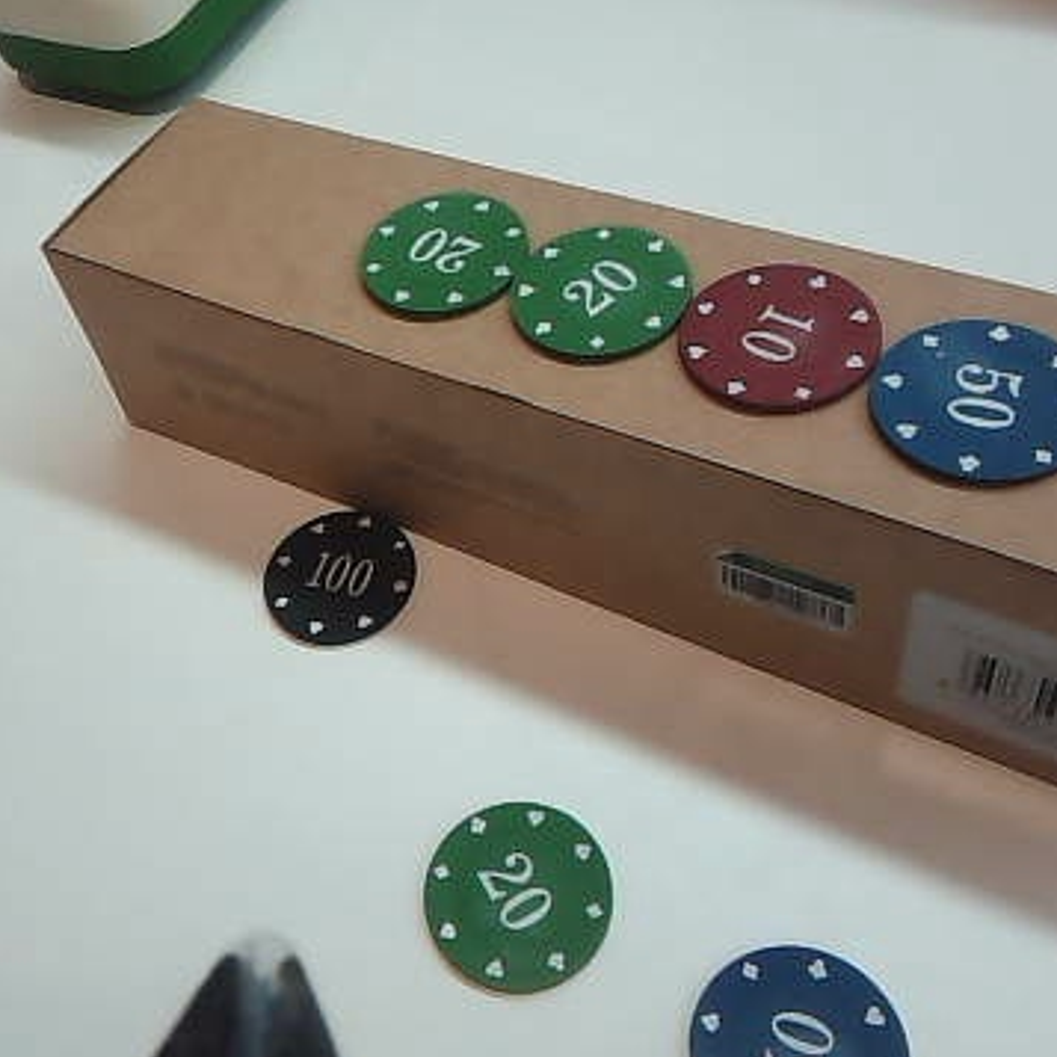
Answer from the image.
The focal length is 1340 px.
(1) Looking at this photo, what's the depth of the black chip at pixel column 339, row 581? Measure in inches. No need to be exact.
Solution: roughly 13 inches
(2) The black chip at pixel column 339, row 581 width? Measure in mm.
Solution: roughly 38 millimetres
